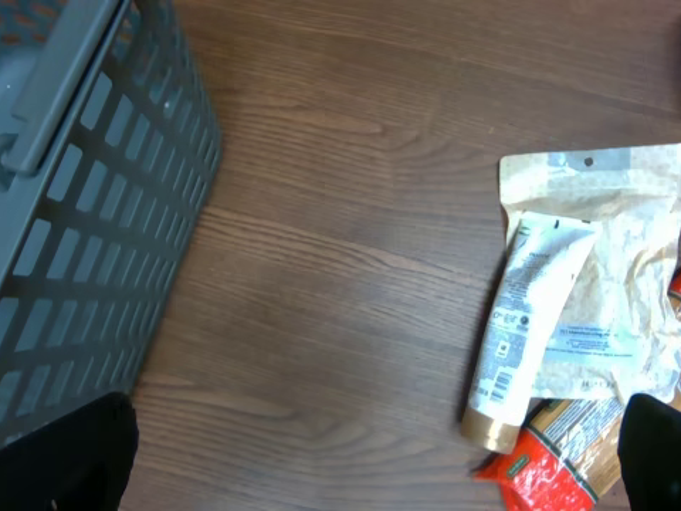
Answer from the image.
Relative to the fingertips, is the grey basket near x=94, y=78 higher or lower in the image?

higher

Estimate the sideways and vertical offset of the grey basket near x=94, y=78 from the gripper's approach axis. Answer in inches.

left 4.5, then up 2.2

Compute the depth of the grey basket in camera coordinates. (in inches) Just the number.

7.4

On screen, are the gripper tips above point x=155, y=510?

yes

